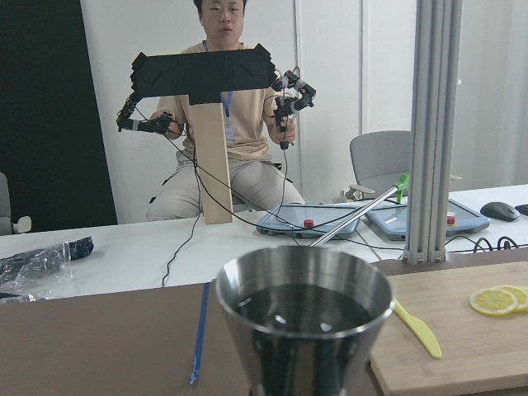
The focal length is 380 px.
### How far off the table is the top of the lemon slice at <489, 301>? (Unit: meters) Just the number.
0.035

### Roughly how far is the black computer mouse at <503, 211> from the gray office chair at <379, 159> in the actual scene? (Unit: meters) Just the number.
1.057

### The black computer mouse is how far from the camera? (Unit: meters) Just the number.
1.135

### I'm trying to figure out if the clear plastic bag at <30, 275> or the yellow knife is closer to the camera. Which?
yellow knife

